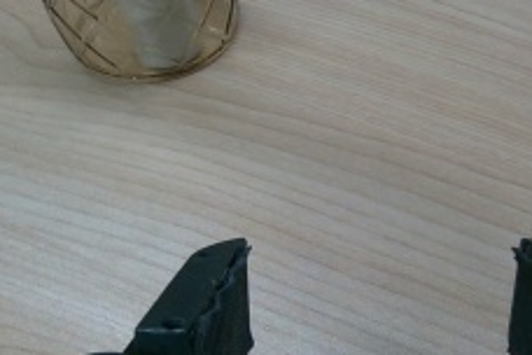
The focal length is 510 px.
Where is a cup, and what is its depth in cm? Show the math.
Position in the image: (143, 15)
Edges: (52, 21), (236, 21)
Apparent size = 236 − 52 = 184 px
True size ≈ 6.7 cm
Distance from the camera = focal length × true size / apparent size = 510 × 6.7 / 184 = 18.6 cm
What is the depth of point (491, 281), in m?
0.15
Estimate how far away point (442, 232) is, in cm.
15.9
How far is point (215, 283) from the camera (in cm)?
8.0
